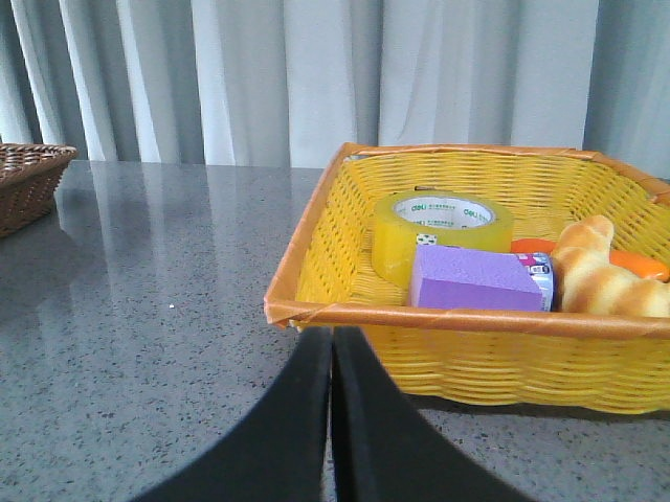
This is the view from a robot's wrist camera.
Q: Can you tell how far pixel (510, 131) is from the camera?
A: 683 mm
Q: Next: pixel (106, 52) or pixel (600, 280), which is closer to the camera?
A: pixel (600, 280)
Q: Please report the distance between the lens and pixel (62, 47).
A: 795 mm
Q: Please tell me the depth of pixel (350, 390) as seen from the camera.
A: 83 mm
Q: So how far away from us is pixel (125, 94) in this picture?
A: 812 mm
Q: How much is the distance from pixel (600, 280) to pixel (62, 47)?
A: 824 mm
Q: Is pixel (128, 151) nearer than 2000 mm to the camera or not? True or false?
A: true
